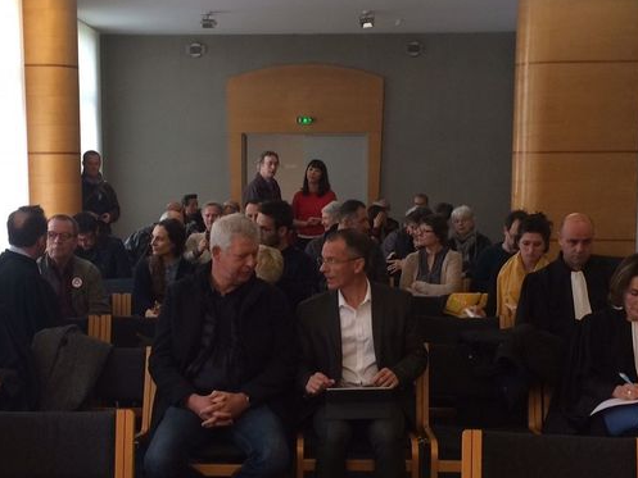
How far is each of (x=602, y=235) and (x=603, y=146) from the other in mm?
813

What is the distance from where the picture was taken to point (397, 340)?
3.81 metres

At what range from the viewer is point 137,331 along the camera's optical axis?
15.5 ft

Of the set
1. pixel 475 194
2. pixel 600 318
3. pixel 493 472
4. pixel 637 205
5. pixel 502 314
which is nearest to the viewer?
pixel 493 472

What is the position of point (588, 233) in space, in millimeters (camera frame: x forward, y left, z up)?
(4592, -1440, 27)

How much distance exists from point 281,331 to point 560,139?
4.98m

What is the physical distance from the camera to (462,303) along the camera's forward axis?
5.39m

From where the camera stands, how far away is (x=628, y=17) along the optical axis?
7.80 meters

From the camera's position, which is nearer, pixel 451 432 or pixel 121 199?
pixel 451 432

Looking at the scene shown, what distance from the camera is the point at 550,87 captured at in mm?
7871

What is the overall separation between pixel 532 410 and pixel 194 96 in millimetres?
10177

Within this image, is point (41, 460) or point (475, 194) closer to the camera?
point (41, 460)

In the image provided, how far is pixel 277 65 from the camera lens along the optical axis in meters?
13.3

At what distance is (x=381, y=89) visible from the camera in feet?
43.3

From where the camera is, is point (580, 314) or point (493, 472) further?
point (580, 314)

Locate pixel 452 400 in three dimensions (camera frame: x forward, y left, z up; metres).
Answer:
(4.66, -0.73, -0.88)

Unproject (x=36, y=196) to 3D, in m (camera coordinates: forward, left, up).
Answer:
(8.08, 2.70, 0.40)

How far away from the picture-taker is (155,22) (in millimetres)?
12080

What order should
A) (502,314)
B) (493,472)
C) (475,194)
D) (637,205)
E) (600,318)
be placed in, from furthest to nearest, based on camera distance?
(475,194)
(637,205)
(502,314)
(600,318)
(493,472)

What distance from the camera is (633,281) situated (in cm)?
375

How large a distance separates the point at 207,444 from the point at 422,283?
113 inches

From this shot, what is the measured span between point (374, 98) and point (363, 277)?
963cm

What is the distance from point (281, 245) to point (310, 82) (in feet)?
27.5
